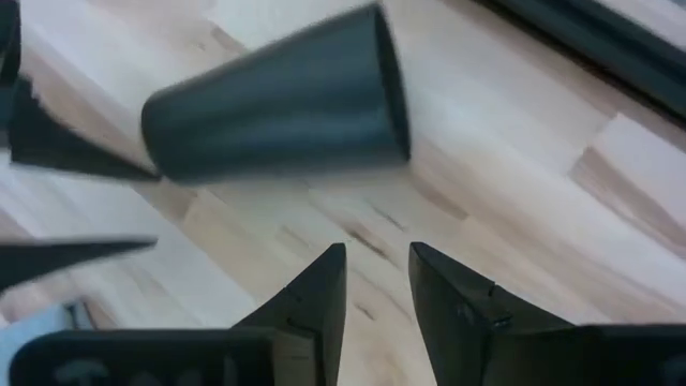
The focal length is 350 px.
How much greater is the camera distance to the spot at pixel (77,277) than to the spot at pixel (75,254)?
My estimate is 10.6 cm.
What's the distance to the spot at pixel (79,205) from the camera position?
Somewhere near 27.2 cm.
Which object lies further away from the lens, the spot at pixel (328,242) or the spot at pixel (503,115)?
It's the spot at pixel (328,242).
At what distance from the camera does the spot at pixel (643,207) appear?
Depth: 17.8 cm.
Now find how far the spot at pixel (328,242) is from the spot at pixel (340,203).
I get 2.7 cm.
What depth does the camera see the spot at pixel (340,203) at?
Around 21.9 cm.
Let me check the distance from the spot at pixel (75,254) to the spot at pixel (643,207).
Close to 29.0 cm.
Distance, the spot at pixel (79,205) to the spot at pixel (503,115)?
Just about 31.3 cm.
